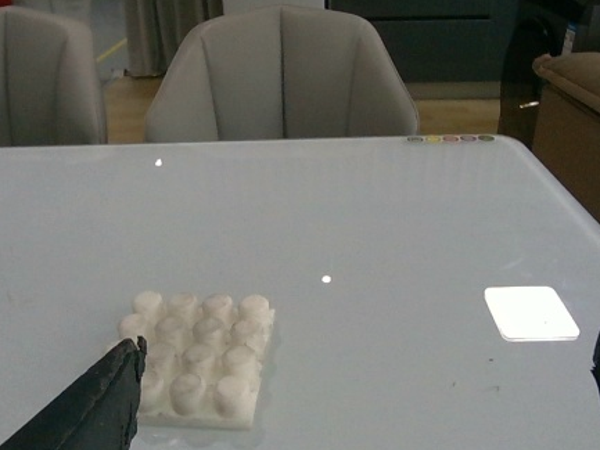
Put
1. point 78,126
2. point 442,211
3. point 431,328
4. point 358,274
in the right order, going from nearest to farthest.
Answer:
point 431,328 → point 358,274 → point 442,211 → point 78,126

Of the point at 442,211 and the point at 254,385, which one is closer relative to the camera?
the point at 254,385

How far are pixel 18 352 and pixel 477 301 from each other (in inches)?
16.46

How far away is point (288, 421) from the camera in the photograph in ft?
1.349

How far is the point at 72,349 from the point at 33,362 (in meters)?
0.031

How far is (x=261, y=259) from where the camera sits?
0.601 meters

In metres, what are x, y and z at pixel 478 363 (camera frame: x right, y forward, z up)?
(0.149, 0.461, -0.116)

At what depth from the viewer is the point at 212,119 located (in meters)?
1.019

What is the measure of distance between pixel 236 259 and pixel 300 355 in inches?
6.52

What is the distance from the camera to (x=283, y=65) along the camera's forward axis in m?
1.032

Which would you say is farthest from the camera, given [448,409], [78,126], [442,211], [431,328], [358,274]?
[78,126]

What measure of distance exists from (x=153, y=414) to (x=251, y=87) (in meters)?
0.732

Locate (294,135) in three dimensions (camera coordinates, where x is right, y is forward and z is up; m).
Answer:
(-0.011, 1.061, 0.173)

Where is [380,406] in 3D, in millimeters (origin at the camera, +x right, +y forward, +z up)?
(62, 423, -139)

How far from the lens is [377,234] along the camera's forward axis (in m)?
0.641

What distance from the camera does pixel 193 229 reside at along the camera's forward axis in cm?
66.1

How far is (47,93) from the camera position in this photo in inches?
40.02

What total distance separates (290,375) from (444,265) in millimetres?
226

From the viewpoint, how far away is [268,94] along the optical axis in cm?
103.5

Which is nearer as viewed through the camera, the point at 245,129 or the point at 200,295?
the point at 200,295

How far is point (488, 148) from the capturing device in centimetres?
84.0

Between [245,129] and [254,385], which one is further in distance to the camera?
[245,129]

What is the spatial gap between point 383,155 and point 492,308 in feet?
1.179
